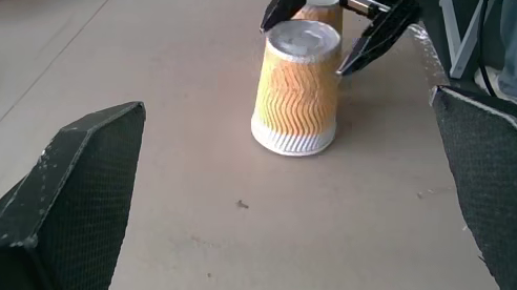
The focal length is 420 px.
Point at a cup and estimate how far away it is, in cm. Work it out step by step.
Pixel: (294, 124)
Edge pixels: (291, 156), (300, 20)
Apparent size = sqrt((300 - 291)**2 + (156 - 20)**2) = 136 px
True size ~ 10.2 cm
Depth = focal length * true size / apparent size = 420 * 10.2 / 136 = 31.5 cm
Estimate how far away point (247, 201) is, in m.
0.281
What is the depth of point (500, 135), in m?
0.075
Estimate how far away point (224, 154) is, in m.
0.314
